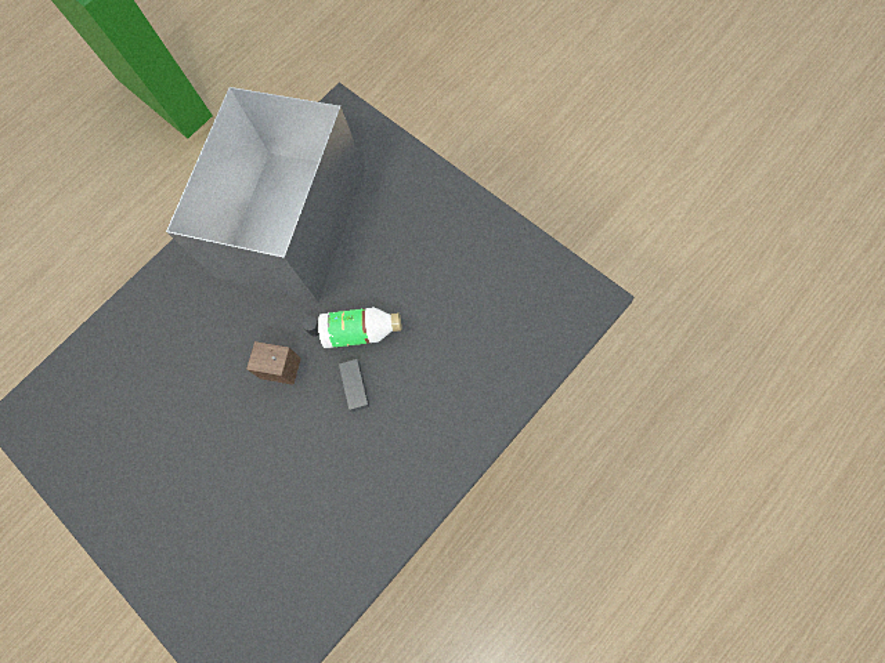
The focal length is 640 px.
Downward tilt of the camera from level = 71 deg
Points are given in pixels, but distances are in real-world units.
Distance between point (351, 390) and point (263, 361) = 6 inches
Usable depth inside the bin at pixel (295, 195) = 7 inches
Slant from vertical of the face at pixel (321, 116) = 0 deg
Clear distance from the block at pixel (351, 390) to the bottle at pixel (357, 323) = 1 inch
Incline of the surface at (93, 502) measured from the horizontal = 0 deg
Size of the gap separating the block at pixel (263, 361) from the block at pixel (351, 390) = 3 inches
